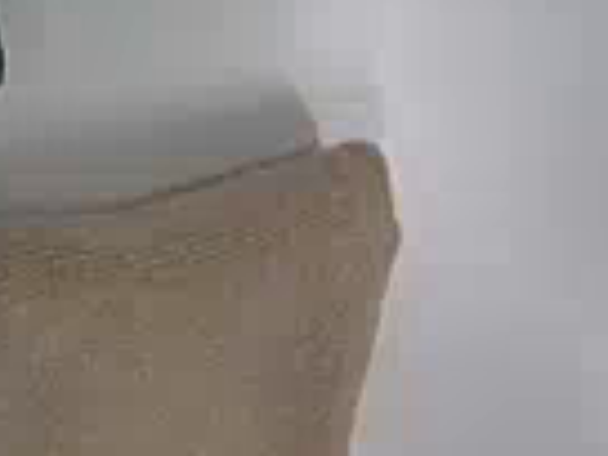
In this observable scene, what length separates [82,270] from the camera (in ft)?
0.930

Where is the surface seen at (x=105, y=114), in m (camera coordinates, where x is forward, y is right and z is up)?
(0.276, -0.054, 0.031)

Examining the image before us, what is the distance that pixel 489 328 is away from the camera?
0.451m

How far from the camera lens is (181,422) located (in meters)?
0.334

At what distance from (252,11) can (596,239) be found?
25.0cm

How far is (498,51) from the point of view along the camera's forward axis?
0.355 m

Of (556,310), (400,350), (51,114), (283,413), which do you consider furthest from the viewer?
(556,310)

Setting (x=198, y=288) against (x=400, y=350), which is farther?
(x=400, y=350)

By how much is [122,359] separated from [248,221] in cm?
5.8

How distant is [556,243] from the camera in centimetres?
44.7

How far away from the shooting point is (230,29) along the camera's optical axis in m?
0.286

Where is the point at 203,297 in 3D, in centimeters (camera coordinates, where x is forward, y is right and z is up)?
(30.9, -3.1, -2.2)

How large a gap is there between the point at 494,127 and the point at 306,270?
104mm

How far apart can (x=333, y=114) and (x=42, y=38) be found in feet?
0.337

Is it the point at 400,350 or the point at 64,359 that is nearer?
the point at 64,359

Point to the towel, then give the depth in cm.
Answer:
[154,444], 33.3 cm

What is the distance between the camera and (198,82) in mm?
289

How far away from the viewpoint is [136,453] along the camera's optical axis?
33.1 centimetres
